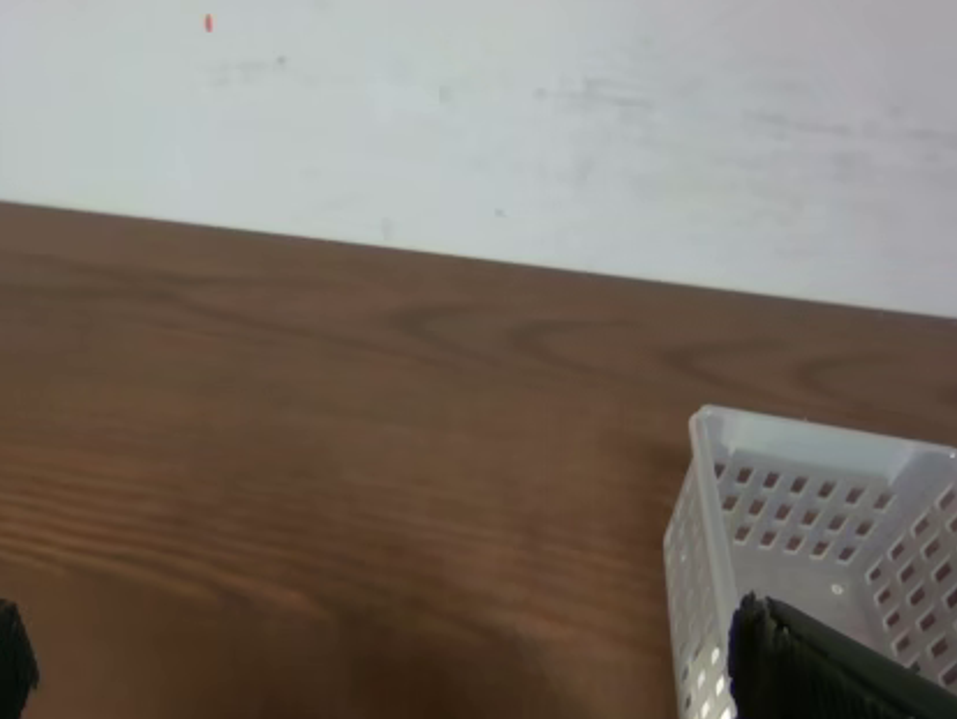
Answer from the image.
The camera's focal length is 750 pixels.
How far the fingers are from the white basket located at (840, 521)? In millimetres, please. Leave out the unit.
378
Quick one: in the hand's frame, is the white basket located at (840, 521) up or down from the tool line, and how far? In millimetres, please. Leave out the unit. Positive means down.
163
